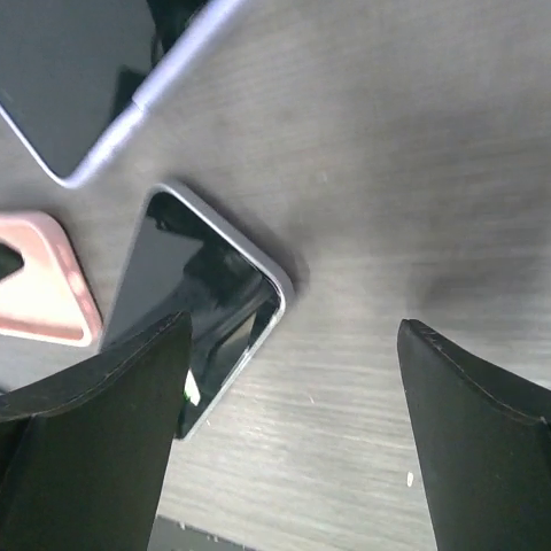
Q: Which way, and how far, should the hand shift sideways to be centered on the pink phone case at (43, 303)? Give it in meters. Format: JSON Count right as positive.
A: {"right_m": -0.150}
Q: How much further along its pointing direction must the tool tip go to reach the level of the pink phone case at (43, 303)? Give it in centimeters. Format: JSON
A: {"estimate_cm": 7.3}
